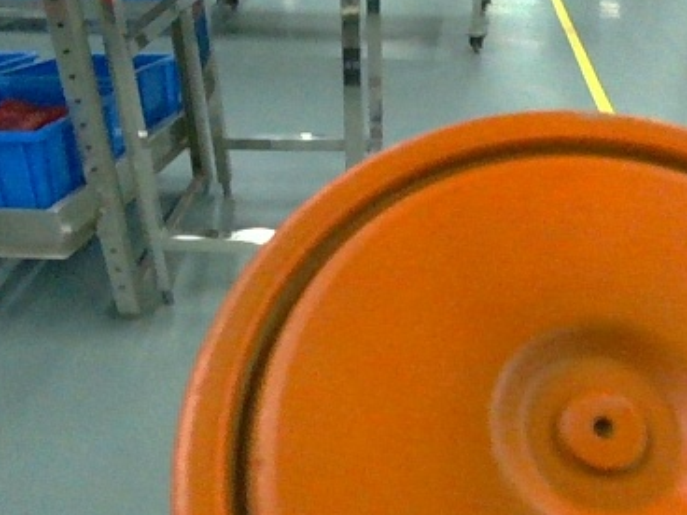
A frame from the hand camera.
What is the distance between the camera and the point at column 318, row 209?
about 91 millimetres

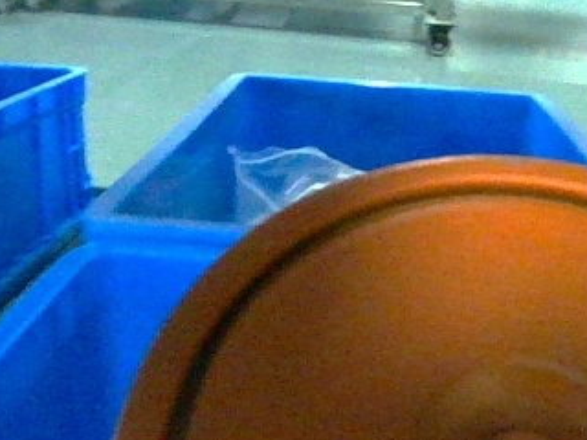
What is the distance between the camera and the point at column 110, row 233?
about 406 millimetres

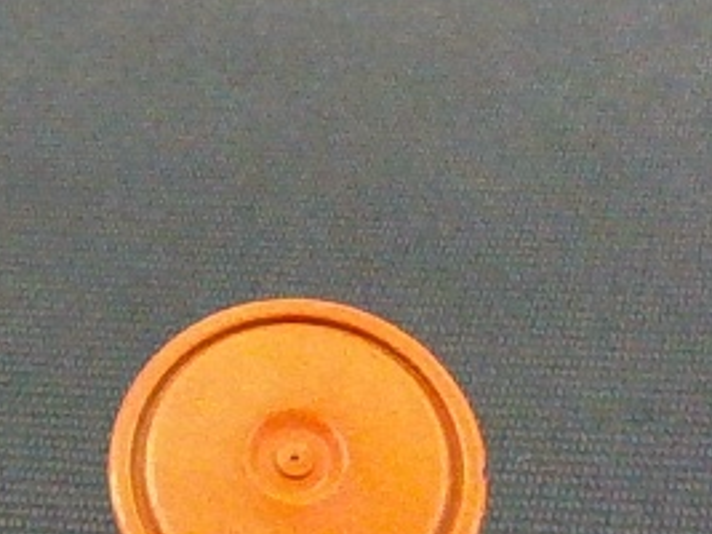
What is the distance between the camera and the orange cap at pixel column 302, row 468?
about 126 millimetres

